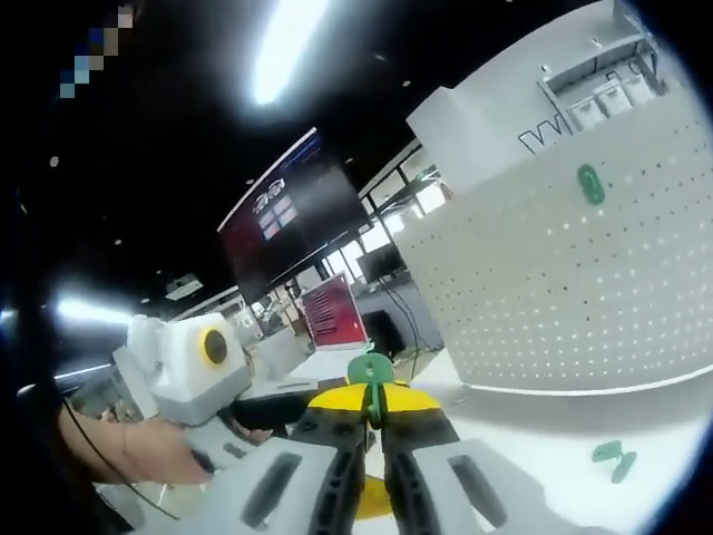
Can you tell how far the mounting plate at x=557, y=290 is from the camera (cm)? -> The distance between the lens and the mounting plate at x=557, y=290 is 23.8 cm.
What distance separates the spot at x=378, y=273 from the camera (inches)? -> Measured from the camera, the spot at x=378, y=273 is 114.9 in away.
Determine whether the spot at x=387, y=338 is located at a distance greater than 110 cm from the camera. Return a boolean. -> true
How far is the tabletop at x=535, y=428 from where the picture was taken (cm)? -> Seen from the camera, the tabletop at x=535, y=428 lies at a depth of 24.4 cm.
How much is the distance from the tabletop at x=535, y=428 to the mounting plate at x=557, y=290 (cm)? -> A straight line from the tabletop at x=535, y=428 to the mounting plate at x=557, y=290 would be 22.4 cm long.
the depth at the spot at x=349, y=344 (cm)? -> The spot at x=349, y=344 is at a depth of 75.6 cm.
